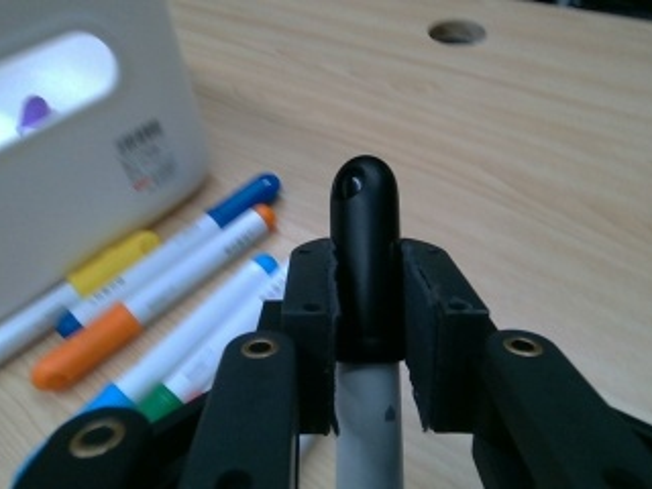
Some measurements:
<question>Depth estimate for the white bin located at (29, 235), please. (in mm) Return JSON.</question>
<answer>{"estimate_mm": 196}</answer>
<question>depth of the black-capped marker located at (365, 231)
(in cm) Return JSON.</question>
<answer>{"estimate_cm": 9.4}</answer>
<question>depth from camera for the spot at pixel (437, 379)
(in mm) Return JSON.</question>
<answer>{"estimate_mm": 74}</answer>
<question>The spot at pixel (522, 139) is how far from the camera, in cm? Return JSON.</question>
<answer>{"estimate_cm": 28.3}</answer>
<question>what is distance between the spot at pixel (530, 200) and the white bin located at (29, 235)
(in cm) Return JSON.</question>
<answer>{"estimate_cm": 25.4}</answer>
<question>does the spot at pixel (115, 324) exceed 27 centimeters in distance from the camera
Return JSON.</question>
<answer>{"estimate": false}</answer>
